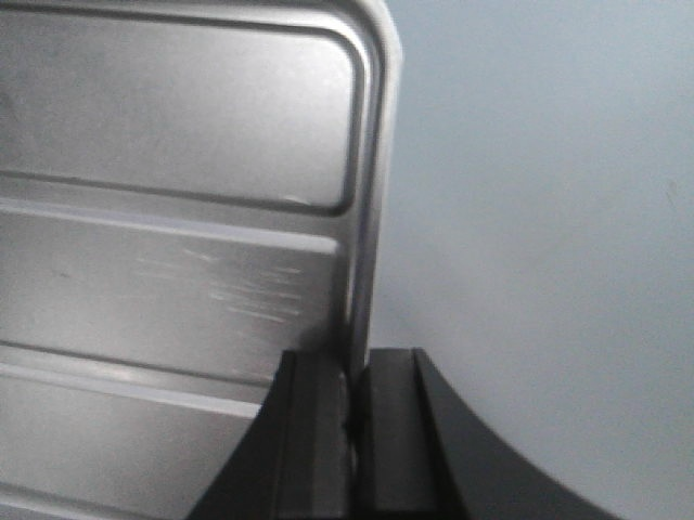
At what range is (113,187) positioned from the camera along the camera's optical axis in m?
0.119

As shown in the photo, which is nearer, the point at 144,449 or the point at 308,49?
the point at 308,49

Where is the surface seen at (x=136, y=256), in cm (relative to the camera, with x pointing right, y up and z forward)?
(-4.7, -0.3, 12.1)

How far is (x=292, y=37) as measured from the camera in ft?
0.347

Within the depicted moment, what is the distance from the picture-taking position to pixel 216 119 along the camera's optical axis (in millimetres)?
113

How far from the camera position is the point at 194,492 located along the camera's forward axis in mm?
135

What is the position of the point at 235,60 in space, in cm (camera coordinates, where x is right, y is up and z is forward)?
(-2.3, 3.7, 11.0)

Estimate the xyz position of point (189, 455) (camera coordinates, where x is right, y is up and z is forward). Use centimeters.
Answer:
(-3.8, -5.2, 13.1)

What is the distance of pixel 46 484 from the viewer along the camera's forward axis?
141mm

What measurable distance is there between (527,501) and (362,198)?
65 millimetres

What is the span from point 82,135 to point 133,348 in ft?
0.163

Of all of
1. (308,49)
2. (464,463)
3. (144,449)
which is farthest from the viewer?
(144,449)

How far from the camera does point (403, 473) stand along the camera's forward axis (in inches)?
3.06

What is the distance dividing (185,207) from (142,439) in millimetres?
59

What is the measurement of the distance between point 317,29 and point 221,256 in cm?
5.2

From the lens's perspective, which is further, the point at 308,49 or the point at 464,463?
the point at 308,49

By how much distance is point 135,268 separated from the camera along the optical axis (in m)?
0.122

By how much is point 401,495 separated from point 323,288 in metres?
0.051

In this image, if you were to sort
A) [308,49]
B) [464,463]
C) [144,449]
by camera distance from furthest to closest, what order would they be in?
[144,449]
[308,49]
[464,463]

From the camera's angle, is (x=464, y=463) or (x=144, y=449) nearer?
(x=464, y=463)

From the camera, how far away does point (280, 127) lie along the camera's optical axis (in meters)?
0.111

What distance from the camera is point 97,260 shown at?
0.122 metres
